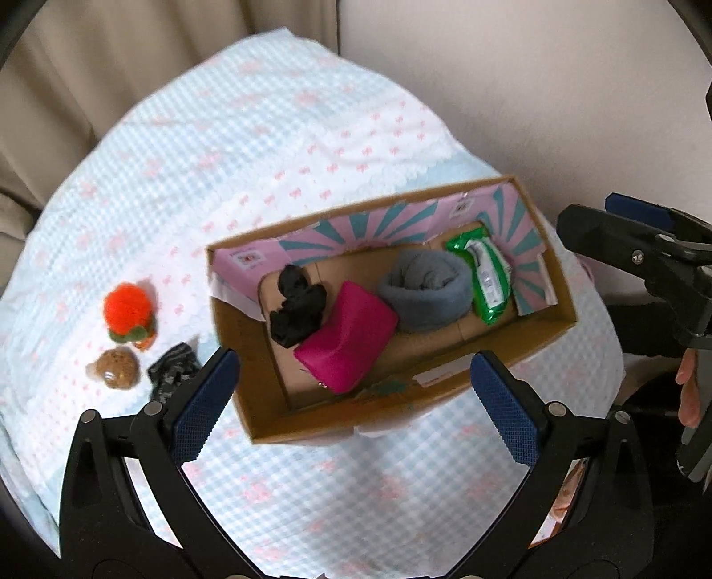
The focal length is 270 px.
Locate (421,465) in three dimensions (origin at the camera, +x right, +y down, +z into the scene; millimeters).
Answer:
(65, 190, 221)

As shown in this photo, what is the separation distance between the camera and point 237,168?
1.129 feet

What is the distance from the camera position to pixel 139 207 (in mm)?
324

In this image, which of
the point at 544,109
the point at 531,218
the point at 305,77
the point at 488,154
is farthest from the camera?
the point at 488,154

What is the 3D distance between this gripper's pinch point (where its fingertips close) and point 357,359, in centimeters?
10.5

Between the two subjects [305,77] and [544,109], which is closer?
[544,109]

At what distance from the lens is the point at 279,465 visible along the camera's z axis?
221 millimetres

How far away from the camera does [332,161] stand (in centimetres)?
34.8

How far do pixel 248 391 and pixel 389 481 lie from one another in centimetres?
16.6

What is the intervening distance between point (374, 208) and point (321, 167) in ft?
0.526

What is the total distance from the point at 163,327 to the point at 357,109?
0.418 m

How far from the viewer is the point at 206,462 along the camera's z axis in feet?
0.707

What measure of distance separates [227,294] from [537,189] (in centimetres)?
56.1

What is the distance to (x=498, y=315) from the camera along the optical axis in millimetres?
259

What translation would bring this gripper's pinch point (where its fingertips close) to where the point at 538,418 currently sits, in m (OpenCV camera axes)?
(0.053, 0.007, -0.072)

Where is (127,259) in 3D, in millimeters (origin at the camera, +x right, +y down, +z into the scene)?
(-343, -23, 307)

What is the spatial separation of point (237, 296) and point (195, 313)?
114mm

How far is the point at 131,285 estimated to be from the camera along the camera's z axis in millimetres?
256

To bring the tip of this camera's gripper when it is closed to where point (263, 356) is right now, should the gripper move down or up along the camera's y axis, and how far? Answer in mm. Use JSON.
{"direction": "down", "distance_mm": 41}

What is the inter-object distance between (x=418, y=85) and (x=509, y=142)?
24.6 cm

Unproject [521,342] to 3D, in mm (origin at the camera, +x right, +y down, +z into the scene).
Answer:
(148, 60, 210)

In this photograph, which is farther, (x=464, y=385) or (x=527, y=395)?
(x=464, y=385)

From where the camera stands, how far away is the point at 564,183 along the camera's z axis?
1.249 feet

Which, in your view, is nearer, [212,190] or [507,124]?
[212,190]

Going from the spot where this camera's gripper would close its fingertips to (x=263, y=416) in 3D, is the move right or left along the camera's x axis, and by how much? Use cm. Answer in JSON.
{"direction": "left", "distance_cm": 7.4}

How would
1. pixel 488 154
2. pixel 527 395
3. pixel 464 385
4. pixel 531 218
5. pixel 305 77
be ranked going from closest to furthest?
pixel 527 395
pixel 464 385
pixel 531 218
pixel 305 77
pixel 488 154

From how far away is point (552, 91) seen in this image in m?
0.282
